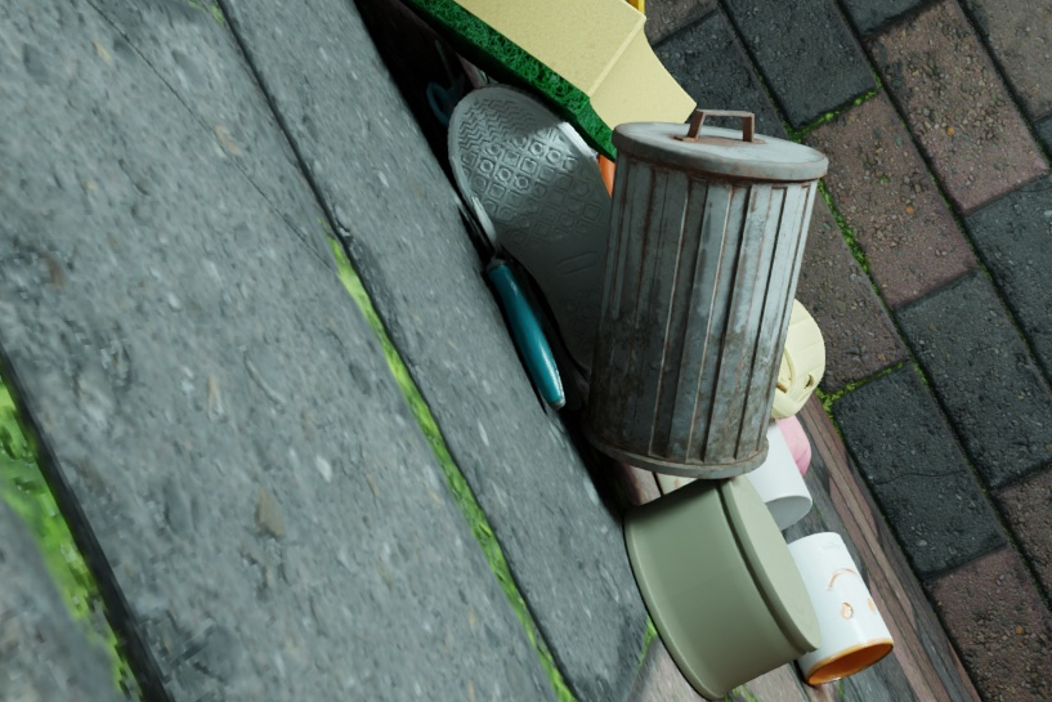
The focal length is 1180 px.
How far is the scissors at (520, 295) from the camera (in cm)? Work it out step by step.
Edge pixels: (474, 198), (562, 410)
Physical span across the view ≈ 14.2 cm
Apparent span = √((562 - 474)² + (410 - 198)²) = 230 px
Distance from the camera = focal length · physical span / apparent span = 1180 · 14.2 / 230 = 72.9 cm
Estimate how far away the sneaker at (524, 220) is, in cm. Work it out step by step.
Edge pixels: (476, 90), (586, 371)
Physical span across the view ≈ 20.9 cm
Apparent span = √((586 - 476)² + (371 - 90)²) = 302 px
Distance from the camera = focal length · physical span / apparent span = 1180 · 20.9 / 302 = 81.7 cm
